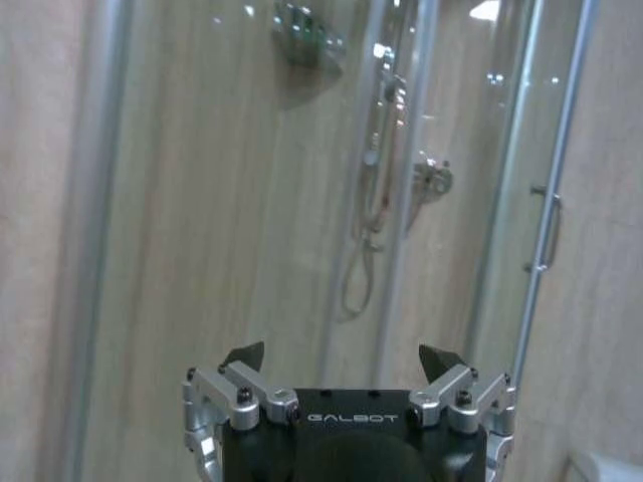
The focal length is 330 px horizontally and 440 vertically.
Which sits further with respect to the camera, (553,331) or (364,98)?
(553,331)

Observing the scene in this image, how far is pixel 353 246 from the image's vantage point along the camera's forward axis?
111.7cm

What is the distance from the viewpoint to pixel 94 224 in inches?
20.11

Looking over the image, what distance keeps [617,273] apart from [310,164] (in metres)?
1.114

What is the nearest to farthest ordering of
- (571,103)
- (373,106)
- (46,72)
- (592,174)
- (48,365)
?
(46,72) → (48,365) → (571,103) → (373,106) → (592,174)

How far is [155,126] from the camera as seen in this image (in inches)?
21.34

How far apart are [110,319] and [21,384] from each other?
11.8cm

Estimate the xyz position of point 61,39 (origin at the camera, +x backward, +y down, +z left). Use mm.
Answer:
(-459, -211, 368)

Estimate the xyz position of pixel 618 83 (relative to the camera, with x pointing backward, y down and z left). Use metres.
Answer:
(-1.157, -0.412, -1.008)

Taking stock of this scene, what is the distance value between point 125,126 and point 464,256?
109.7 cm

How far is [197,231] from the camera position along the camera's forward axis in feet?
1.665

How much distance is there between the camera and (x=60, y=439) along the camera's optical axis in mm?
517

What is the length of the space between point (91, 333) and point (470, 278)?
1138mm

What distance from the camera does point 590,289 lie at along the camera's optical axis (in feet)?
3.870

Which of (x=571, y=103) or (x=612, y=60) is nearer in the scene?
(x=571, y=103)

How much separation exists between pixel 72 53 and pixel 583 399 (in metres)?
1.592

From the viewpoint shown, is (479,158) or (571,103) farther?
(479,158)

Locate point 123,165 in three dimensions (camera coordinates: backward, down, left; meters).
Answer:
(-0.527, -0.093, 0.327)

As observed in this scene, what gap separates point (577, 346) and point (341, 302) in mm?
862

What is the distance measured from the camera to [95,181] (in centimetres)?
50.7

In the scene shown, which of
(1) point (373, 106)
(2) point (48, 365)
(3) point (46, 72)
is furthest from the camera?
(1) point (373, 106)

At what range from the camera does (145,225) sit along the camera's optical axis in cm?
54.0

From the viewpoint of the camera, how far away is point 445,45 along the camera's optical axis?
1.217 metres
